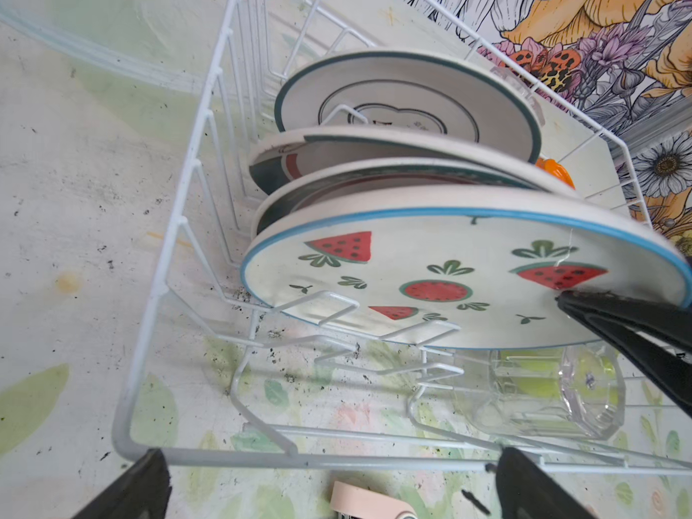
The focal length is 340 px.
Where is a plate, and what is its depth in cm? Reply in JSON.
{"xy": [464, 256], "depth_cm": 14.6}
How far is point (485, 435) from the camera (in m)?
0.314
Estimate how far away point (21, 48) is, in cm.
22.3
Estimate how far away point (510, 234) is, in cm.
13.0
